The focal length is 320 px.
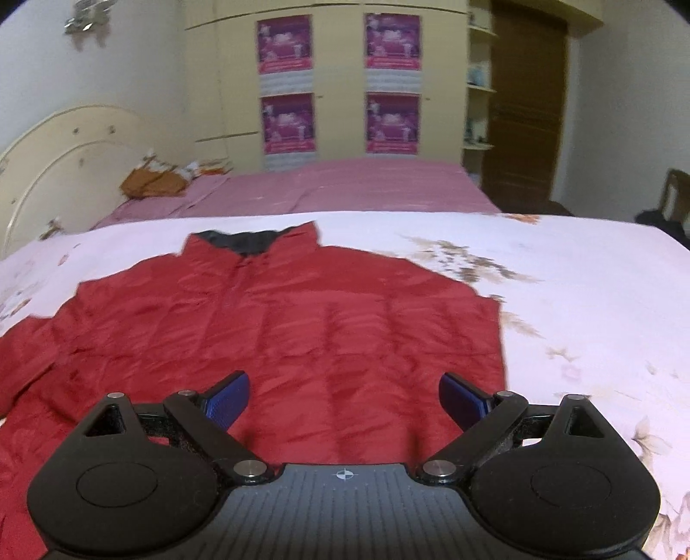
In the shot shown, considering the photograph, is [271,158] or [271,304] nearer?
[271,304]

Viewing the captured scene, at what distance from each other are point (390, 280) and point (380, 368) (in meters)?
0.125

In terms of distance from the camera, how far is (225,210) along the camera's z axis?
4.567ft

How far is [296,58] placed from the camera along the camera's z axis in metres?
1.791

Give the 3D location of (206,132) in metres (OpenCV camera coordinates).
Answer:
(-1.097, -1.304, 2.098)

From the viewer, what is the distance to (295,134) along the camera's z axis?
2.151 metres

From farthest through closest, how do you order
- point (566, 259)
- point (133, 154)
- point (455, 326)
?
point (133, 154), point (566, 259), point (455, 326)

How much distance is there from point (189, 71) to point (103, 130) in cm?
106.5

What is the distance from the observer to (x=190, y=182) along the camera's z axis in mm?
1691

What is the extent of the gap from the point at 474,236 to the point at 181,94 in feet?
7.933

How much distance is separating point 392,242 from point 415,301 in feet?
0.509

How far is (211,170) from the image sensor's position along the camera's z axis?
2058mm

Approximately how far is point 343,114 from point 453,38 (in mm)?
1020

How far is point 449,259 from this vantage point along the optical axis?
412 mm

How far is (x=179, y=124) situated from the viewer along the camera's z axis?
1870mm

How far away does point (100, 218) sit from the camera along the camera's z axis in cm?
125.7

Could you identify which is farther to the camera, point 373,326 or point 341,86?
point 341,86

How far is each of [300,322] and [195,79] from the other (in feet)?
8.279

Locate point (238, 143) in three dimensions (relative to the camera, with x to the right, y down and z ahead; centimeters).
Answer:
(-84.1, -120.5, 218.1)

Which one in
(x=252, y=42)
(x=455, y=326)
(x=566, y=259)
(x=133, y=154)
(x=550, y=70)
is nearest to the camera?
(x=455, y=326)

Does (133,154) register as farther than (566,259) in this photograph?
Yes

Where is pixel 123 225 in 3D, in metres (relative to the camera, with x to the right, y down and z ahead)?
(-0.462, -0.155, 0.538)

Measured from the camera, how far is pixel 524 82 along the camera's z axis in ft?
6.953
